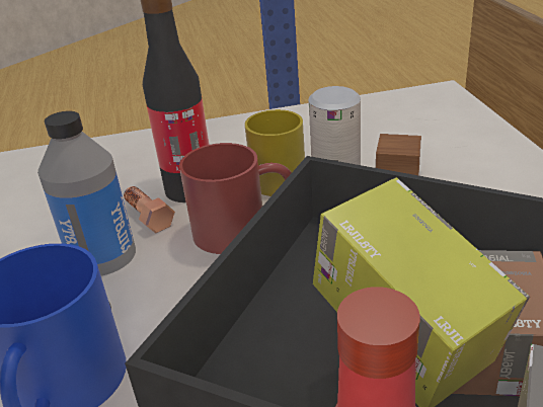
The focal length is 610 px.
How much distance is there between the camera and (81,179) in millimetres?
563

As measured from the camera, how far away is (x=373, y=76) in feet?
9.368

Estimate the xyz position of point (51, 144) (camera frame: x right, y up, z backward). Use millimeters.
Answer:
(-196, 53, -567)

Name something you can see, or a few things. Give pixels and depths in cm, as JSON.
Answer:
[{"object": "box", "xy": [425, 271], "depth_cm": 37.4}, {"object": "bottle", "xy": [170, 92], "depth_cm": 64.5}]

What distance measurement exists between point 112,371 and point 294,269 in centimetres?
19.2

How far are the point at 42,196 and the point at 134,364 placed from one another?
39.9cm

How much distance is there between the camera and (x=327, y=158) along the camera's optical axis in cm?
63.1

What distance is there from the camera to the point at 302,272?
59.4 centimetres

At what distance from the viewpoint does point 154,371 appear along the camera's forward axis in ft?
1.358

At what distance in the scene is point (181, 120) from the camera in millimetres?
665

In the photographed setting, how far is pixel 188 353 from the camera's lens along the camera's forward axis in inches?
19.02

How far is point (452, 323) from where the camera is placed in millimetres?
348

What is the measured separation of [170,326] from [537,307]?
268mm

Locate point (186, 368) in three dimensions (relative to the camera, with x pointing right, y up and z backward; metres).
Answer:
(-0.065, -0.128, -0.485)
